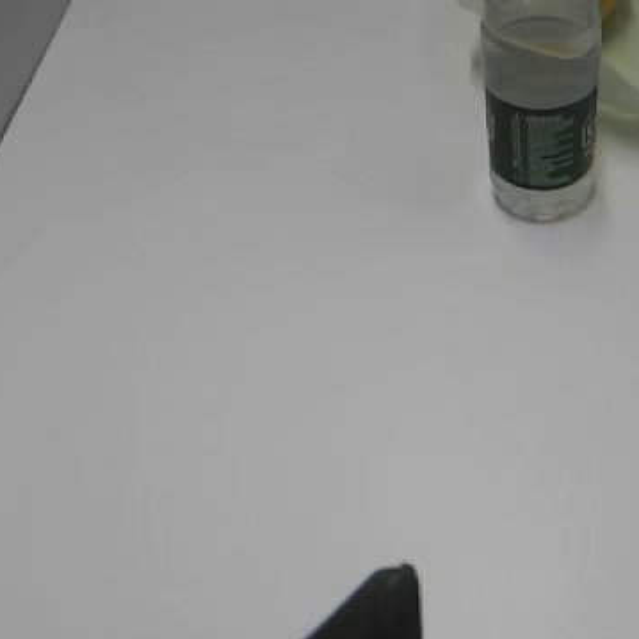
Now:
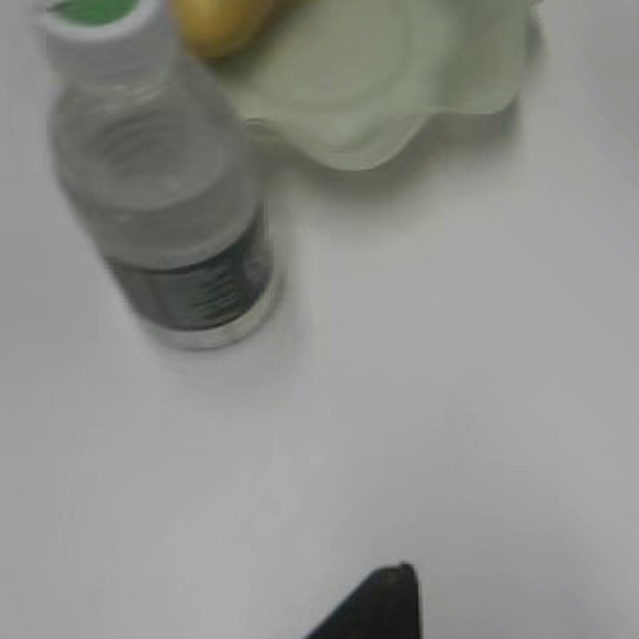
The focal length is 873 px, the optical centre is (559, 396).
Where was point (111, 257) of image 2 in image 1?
[503, 105]
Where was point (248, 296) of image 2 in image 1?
[578, 166]
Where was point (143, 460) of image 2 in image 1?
[489, 281]
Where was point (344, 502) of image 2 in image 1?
[630, 321]
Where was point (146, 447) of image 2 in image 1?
[492, 274]
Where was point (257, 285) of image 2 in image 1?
[585, 160]
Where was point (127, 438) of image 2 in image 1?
[479, 268]
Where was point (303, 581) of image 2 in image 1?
[597, 365]
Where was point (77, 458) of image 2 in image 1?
[445, 275]
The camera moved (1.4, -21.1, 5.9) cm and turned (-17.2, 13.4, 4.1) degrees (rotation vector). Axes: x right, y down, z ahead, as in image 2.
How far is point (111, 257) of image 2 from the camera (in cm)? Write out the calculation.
In image 1: (503, 105)
Lens distortion: small
With the camera's turn undone = (503, 105) rotated by (17.2, -13.4, -4.1) degrees = (224, -242)
Disparity in y = -242 - 257 = -499 px
Pixels from centre = -242 - 396 = -638 px
Depth = (focal length * move down - pixels from centre * move ahead) / disparity = (873 * (-21.1) - (-638) * 5.9) / (-499) = (-18420.3 - (-3764.2)) / (-499) = -14656.1 / (-499) = 29.4 cm
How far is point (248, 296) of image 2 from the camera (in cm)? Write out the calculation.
In image 1: (578, 166)
Lens distortion: small
With the camera's turn undone = (578, 166) rotated by (17.2, -13.4, -4.1) degrees = (327, -154)
Disparity in y = -154 - 296 = -450 px
Pixels from centre = -154 - 396 = -550 px
Depth = (focal length * move down - pixels from centre * move ahead) / disparity = (873 * (-21.1) - (-550) * 5.9) / (-450) = (-18420.3 - (-3245)) / (-450) = -15175.3 / (-450) = 33.7 cm
